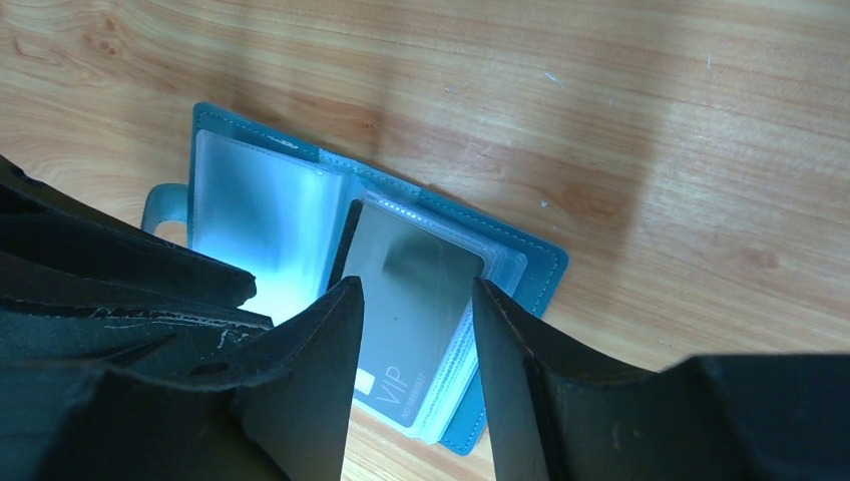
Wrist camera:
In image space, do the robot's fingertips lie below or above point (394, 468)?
above

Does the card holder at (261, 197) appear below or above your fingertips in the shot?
above

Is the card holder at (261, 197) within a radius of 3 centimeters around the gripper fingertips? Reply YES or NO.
NO

